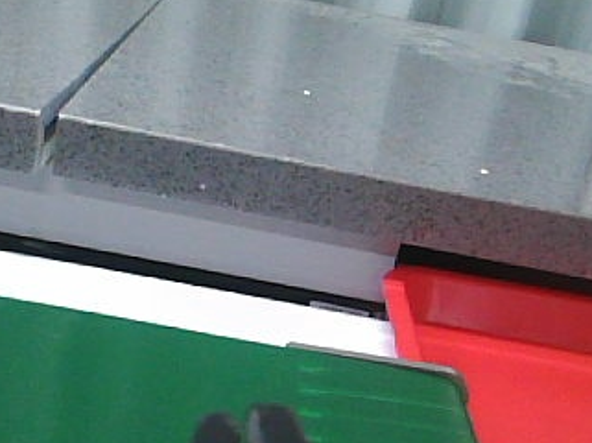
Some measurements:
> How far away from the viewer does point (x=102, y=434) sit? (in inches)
Roughly 12.0 inches from the viewpoint.
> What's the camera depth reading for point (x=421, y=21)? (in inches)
43.6 inches.
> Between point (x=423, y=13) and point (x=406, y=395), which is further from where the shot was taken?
I think point (x=423, y=13).
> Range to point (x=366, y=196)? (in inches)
That's 20.9 inches.
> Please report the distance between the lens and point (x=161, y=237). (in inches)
Depth: 21.9 inches.
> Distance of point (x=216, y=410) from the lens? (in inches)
Approximately 13.0 inches.
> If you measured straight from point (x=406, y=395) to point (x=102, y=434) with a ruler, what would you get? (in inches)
I'd say 5.0 inches.
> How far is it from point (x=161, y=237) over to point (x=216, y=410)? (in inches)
Somewhere around 9.5 inches.
